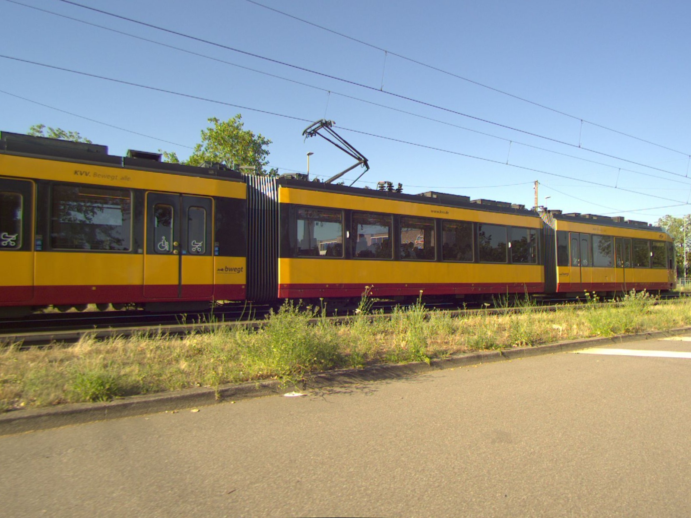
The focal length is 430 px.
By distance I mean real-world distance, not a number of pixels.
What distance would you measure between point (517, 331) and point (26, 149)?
10.0 m

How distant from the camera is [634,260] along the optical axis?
20845 millimetres

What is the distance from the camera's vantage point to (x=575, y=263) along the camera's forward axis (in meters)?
18.1

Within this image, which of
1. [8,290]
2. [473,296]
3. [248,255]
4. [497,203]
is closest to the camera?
[8,290]

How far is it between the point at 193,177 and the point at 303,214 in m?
2.95

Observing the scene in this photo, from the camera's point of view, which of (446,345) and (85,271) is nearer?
(446,345)

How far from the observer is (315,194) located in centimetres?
1174

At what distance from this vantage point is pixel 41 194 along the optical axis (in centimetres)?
839

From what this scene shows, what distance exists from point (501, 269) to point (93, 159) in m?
13.2

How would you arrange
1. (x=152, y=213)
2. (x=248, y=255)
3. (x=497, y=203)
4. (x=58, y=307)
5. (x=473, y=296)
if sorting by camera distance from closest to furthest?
1. (x=58, y=307)
2. (x=248, y=255)
3. (x=152, y=213)
4. (x=497, y=203)
5. (x=473, y=296)

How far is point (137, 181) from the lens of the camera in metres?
9.36

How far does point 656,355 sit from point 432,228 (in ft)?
35.2

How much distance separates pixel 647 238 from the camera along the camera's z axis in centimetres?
2368

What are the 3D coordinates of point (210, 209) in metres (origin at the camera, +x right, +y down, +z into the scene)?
(-3.24, -1.15, 10.15)

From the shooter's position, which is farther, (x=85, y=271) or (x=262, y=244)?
(x=262, y=244)

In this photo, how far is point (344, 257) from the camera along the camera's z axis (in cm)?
1211

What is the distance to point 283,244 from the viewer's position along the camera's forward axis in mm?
11345

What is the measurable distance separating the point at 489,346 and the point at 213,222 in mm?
6842

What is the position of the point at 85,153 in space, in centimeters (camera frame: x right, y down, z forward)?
(-548, -213, 892)

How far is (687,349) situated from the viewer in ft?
25.1

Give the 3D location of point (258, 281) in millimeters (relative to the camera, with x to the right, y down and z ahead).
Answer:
(-2199, 550, 10736)

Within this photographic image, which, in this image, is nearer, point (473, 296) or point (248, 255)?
point (248, 255)

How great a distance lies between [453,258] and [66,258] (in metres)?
11.0
